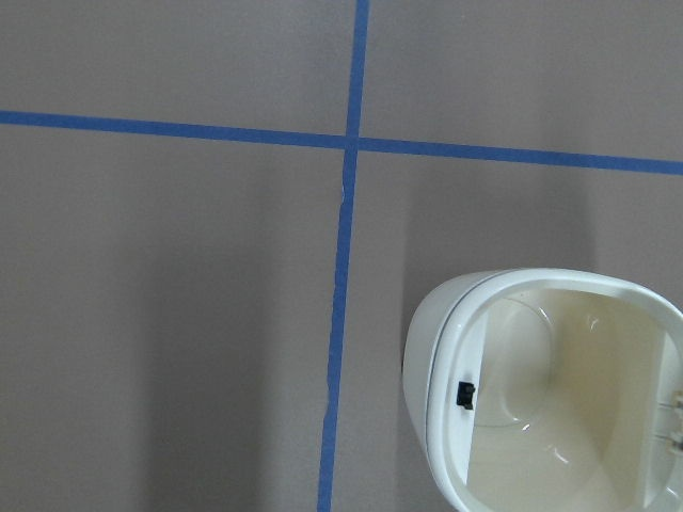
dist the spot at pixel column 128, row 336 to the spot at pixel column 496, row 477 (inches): 11.1
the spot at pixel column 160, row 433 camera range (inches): 14.3
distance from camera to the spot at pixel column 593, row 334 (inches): 13.6
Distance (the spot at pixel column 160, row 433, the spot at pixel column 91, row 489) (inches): 2.6
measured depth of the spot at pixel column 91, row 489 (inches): 14.2
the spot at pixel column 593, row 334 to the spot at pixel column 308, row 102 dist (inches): 10.4
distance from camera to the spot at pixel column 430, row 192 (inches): 14.7
